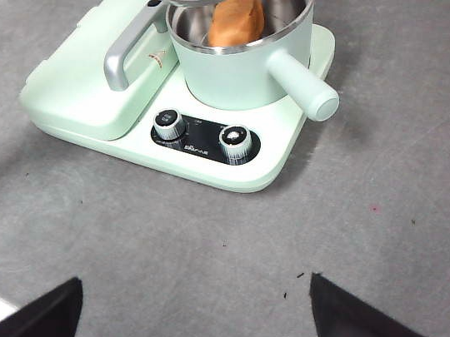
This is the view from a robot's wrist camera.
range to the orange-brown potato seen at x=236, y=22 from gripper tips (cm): 35
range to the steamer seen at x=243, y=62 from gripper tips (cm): 31
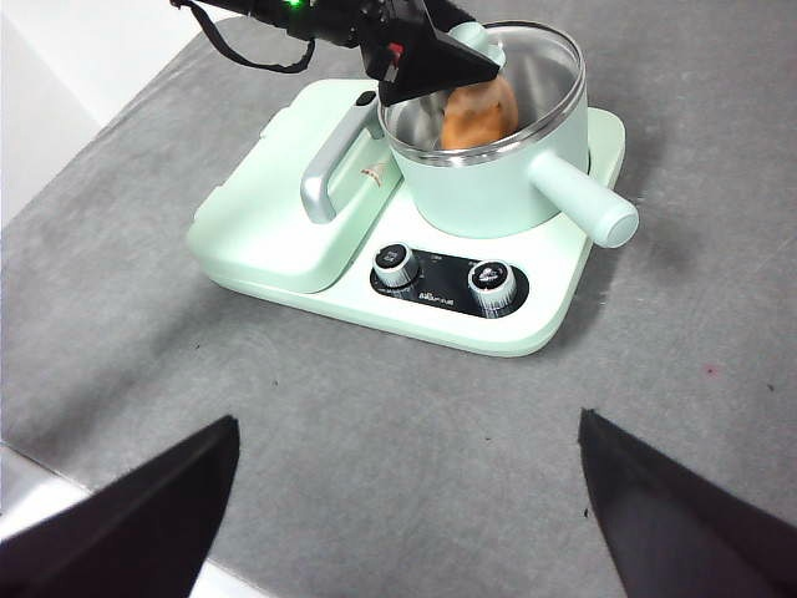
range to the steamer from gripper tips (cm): 31
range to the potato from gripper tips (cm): 35
